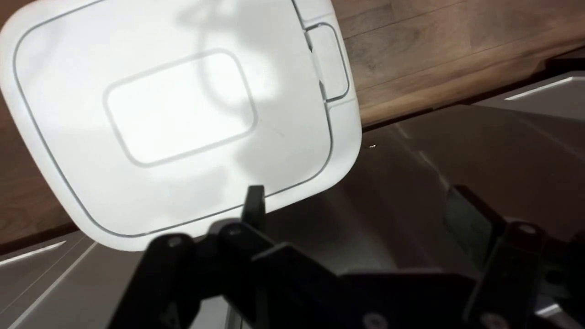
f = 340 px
- Tell me how far into the scene point (507, 89) sits, measured from the camera.
- That's 98.9 cm.
- At what distance from the camera does point (44, 309) appear?
- Estimated at 53.4 cm.
- How far into the scene is point (274, 39), counting from the camera?
- I'd estimate 38.0 cm.
- Less than 50 cm between the lens and point (95, 171)? Return a boolean.
- true
- Straight-line distance, point (44, 309) to point (274, 39)?
- 55.0 cm or so.
